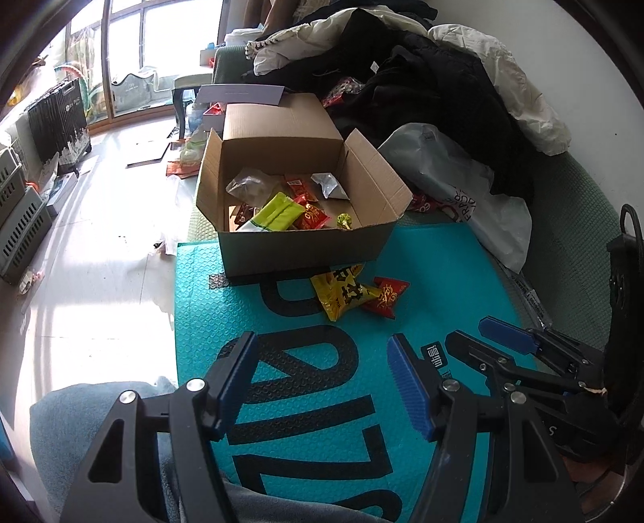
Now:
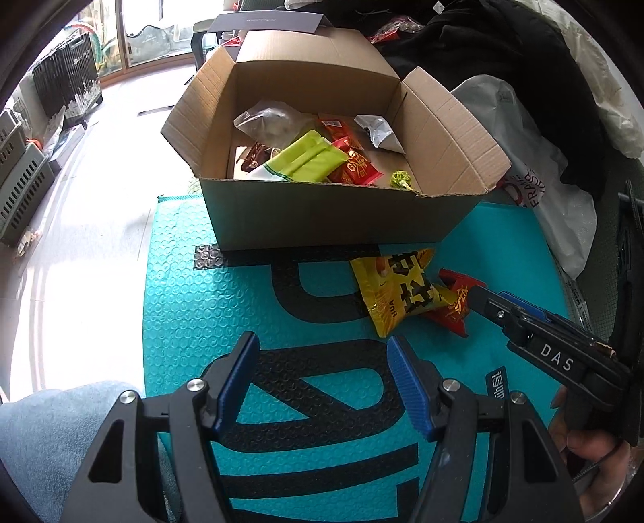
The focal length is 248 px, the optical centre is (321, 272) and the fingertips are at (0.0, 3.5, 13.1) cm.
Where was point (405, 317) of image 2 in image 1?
[348, 308]
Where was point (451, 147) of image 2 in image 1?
[376, 191]
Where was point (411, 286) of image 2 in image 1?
[348, 287]
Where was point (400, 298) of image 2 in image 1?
[342, 295]
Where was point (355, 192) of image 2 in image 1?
[310, 234]
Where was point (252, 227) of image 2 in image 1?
[246, 260]
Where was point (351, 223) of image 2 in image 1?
[307, 253]
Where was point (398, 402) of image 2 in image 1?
[350, 364]
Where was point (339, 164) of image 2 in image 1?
[299, 214]
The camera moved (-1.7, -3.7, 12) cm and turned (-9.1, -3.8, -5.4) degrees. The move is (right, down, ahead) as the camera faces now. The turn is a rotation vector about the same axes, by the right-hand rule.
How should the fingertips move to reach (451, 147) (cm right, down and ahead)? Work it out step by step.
In image 1: (376, 191)
Lens distortion: too large to triangulate
Depth by eye ≈ 21.5 cm
Right of the camera ≈ 14.0 cm
Down from the camera ≈ -13.5 cm
From the fingertips = (right, down, depth) - fingertips = (14.0, -13.5, 21.5) - (0.0, 3.5, 13.1) = (14.0, -17.0, 8.4) cm
Between the fingers? no
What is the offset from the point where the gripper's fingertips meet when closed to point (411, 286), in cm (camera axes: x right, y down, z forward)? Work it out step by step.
In image 1: (348, 287)
Lens distortion: too large to triangulate
Depth by eye ≈ 18.4 cm
Right of the camera ≈ 7.1 cm
Down from the camera ≈ 1.1 cm
From the fingertips = (right, down, depth) - fingertips = (7.1, 1.1, 18.4) - (0.0, 3.5, 13.1) = (7.1, -2.4, 5.3) cm
Between the fingers? no
